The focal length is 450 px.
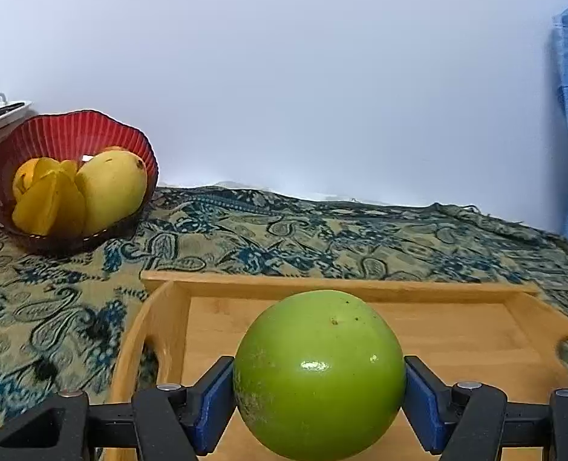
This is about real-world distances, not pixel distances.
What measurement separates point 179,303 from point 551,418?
1.018 ft

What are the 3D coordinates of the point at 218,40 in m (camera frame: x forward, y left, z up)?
(0.636, 0.103, 0.286)

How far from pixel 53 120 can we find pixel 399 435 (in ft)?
1.81

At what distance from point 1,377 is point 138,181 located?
0.835 feet

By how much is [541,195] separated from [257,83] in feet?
1.90

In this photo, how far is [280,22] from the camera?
0.63m

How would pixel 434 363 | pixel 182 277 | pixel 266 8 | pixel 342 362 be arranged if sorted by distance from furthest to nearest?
pixel 266 8, pixel 182 277, pixel 434 363, pixel 342 362

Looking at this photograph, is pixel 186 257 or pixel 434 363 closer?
pixel 434 363

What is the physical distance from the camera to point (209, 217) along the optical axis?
1.815 feet

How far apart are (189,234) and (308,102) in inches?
13.16

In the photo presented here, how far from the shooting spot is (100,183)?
447 mm

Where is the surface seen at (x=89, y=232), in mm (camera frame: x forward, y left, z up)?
(455, 210, 0)

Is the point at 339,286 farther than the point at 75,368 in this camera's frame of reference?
Yes

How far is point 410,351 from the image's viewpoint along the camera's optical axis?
33.9 cm

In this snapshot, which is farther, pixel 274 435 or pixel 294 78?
pixel 294 78

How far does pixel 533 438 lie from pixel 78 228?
45.7 cm

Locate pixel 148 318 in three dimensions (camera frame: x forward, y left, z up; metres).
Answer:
(0.303, 0.096, -0.060)

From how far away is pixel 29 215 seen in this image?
0.41 m

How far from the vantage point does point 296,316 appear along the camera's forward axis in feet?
0.44

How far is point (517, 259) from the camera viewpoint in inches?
21.36

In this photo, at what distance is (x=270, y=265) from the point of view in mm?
449

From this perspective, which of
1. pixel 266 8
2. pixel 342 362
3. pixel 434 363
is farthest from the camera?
pixel 266 8

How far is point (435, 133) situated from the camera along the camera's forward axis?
28.43 inches
